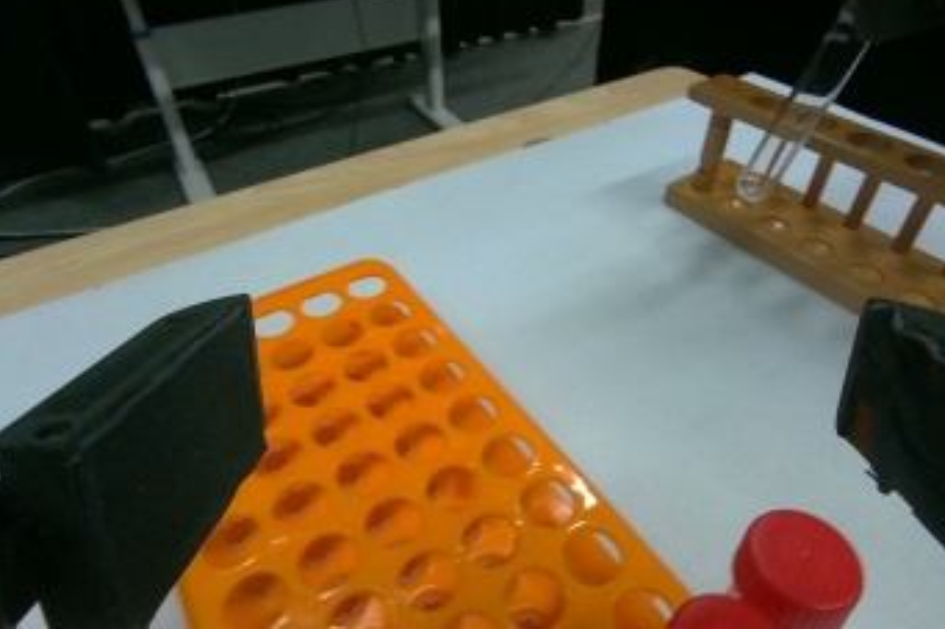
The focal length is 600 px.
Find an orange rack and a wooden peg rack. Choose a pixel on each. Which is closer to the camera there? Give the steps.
Orange rack: at (417, 516), depth ~ 19.5 cm
Wooden peg rack: at (857, 261), depth ~ 35.2 cm
Compare the depths: 19.5 < 35.2
Closer: orange rack
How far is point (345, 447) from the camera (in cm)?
21.3
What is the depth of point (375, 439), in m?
0.215
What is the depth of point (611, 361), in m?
0.311
